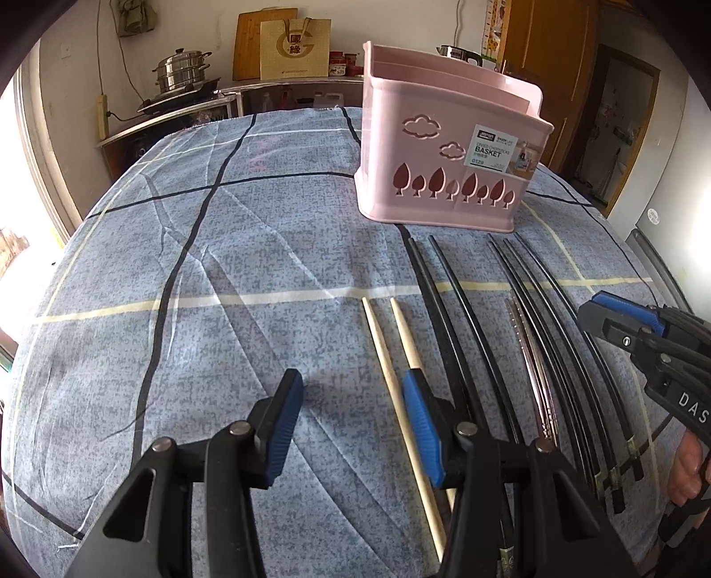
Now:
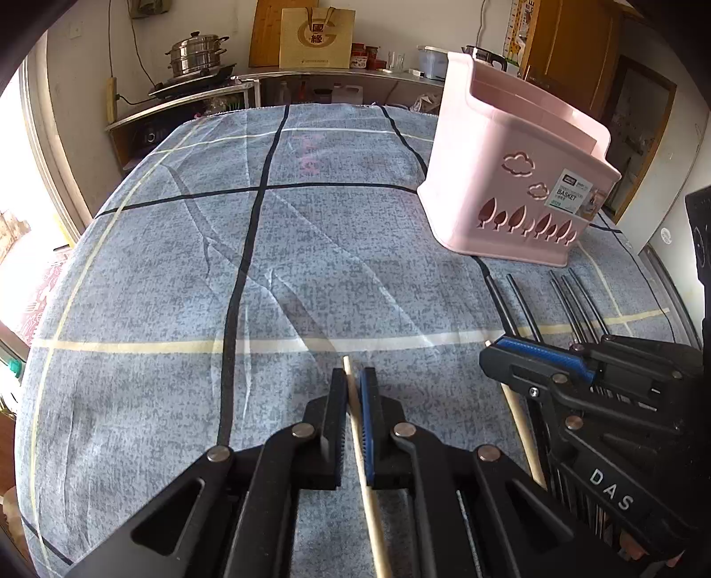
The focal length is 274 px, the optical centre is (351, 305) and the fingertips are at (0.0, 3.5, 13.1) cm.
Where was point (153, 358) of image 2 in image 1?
[112, 318]
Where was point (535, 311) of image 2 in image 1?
[460, 268]
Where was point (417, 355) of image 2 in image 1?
[316, 306]
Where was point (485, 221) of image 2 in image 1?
[403, 188]
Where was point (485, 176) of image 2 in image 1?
[388, 143]
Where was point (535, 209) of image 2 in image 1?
[455, 170]
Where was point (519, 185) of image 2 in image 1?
[428, 147]
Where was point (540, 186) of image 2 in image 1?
[452, 146]
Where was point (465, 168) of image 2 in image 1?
[372, 140]
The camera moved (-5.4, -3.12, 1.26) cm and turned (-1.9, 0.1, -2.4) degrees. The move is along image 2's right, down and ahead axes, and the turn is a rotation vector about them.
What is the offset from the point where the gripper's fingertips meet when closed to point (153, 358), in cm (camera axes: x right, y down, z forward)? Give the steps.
In image 1: (112, 318)
Lens distortion: too large to triangulate
Estimated depth ≈ 11.9 cm
Right of the camera ≈ -10.8 cm
Down from the camera ≈ 2.9 cm
Offset = (right, down, depth) − fingertips = (-10.8, 2.9, 11.9) − (0.0, 3.5, 13.1) = (-10.8, -0.6, -1.2) cm
Between the fingers? no
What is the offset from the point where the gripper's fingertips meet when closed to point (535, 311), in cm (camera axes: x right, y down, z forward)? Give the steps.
In image 1: (460, 268)
Lens distortion: too large to triangulate
Estimated depth ≈ 16.1 cm
Right of the camera ≈ 12.9 cm
Down from the camera ≈ 0.4 cm
Offset = (right, down, depth) − fingertips = (12.9, 0.4, 16.1) − (0.0, 3.5, 13.1) = (12.9, -3.1, 3.0) cm
Between the fingers? no
